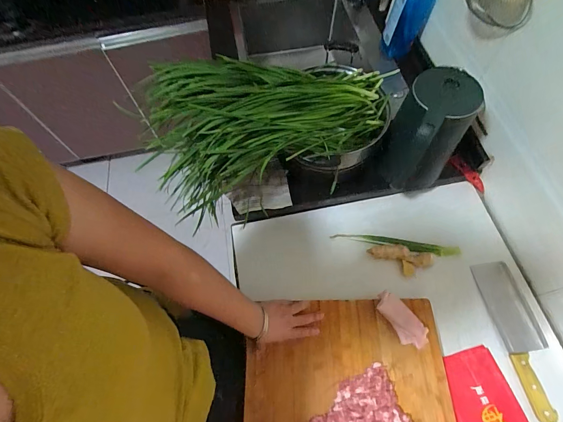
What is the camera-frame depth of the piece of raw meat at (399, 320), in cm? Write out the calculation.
Opposite edges: (378, 296), (423, 347)
Actual size across the line of sight ≈ 13.2 cm
Size in the image = sqrt((423 - 378)^2 + (347 - 296)^2) = 68 px
Focal length ≈ 320 px
Distance = focal length * actual size / size in the image = 320 * 13.2 / 68 = 62.1 cm
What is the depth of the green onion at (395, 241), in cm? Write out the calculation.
Opposite edges: (334, 235), (461, 253)
Actual size across the line of sight ≈ 29.2 cm
Size in the image = sqrt((461 - 334)^2 + (253 - 235)^2) = 128 px
Distance = focal length * actual size / size in the image = 320 * 29.2 / 128 = 73.0 cm
